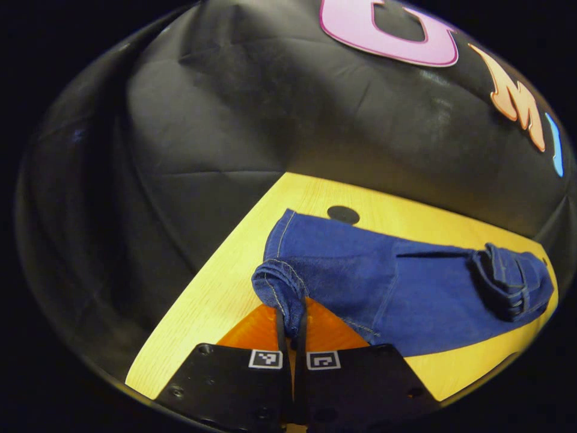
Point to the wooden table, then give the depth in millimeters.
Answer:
(212, 300), 170 millimeters

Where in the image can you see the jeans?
(392,282)

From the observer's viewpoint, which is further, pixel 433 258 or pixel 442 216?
pixel 442 216

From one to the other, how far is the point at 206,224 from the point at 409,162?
1.692ft

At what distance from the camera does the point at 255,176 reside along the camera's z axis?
1.393ft

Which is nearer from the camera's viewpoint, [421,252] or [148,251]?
[421,252]

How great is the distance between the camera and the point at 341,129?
323 millimetres

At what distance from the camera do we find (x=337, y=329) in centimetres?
8.8

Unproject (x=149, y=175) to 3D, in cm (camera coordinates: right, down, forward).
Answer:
(-33.8, -11.3, 37.0)

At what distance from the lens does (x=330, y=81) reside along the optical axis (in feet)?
0.843

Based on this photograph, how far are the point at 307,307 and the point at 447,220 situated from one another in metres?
0.418

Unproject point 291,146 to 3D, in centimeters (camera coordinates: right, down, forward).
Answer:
(0.5, -16.5, 37.6)

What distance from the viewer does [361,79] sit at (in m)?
0.238

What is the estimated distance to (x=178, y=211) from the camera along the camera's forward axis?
1.471ft

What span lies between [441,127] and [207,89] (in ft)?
1.543

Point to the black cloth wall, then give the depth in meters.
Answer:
(200, 120), 0.325 meters

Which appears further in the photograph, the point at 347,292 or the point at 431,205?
the point at 431,205

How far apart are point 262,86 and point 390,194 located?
38.0cm

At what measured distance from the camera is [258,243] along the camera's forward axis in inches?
9.91

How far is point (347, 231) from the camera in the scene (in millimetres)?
260
